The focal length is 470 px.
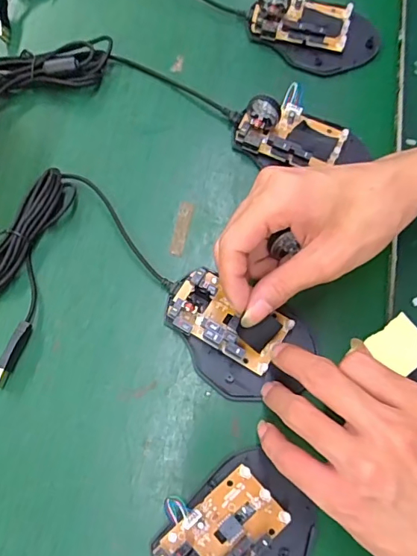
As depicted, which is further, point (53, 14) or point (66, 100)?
point (53, 14)

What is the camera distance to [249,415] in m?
0.303

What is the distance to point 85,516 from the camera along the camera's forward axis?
10.99 inches

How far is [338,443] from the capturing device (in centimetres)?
23.5

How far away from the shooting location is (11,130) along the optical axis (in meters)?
0.383

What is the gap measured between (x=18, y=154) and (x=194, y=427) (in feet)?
0.820

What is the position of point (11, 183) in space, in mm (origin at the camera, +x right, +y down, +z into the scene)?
(-152, -70, 365)

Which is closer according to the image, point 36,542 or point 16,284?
point 36,542

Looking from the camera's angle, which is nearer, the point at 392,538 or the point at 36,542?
the point at 392,538

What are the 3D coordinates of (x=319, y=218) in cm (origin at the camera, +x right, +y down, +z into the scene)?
(6.1, -3.1, 27.2)

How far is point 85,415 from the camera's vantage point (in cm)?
30.1

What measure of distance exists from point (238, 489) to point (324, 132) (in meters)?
0.274

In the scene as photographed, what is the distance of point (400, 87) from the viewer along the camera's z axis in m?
0.421

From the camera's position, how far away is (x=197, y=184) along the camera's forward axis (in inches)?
14.62

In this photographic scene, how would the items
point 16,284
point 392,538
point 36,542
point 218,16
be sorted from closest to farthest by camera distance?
point 392,538 → point 36,542 → point 16,284 → point 218,16

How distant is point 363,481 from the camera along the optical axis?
222 millimetres

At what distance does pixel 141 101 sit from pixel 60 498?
12.09 inches

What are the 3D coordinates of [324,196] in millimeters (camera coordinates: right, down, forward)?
(64, -43, 271)

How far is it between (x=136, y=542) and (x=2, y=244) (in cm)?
22.1

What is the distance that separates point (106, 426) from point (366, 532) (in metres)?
0.168

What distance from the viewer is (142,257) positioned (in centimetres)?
33.9

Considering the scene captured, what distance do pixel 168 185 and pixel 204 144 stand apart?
46 millimetres

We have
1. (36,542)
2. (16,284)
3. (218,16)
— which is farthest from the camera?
(218,16)
